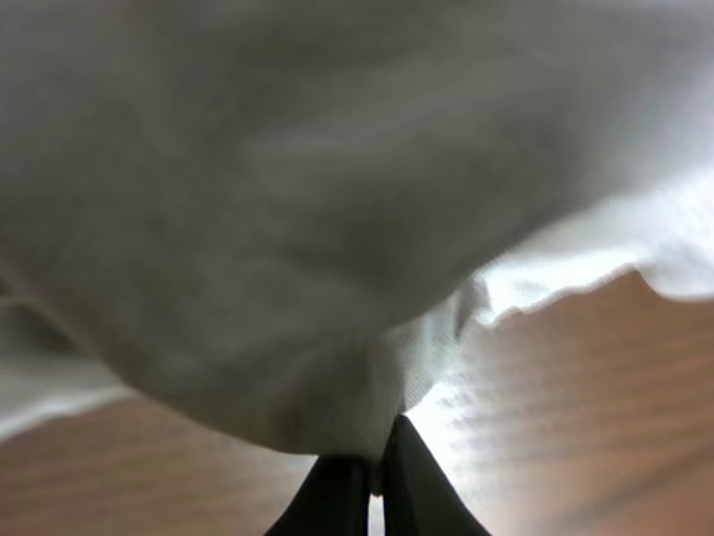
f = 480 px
Less than 20cm between the lens and the spot at 223,240? Return a boolean. True
How far apart are the spot at 682,361 and the spot at 692,389 in real space, point to point (cm)? 1.2cm
Find out if the spot at 67,496 is farther than 18cm from the camera
Return a boolean. False
How much is the distance from the spot at 67,496 to the spot at 223,240 (cm)? 8.2cm
In this picture, how far from the camera is the spot at 313,280 (cm)? 11.6cm
Please compute the straight-line distance between the spot at 594,387 and the spot at 421,110. Answer in cm. 9.3cm
Which object has the greater depth, the spot at 682,361 or the spot at 421,110? The spot at 682,361
Need depth of the spot at 692,389 from the camera. Answer in cm. 14.1cm
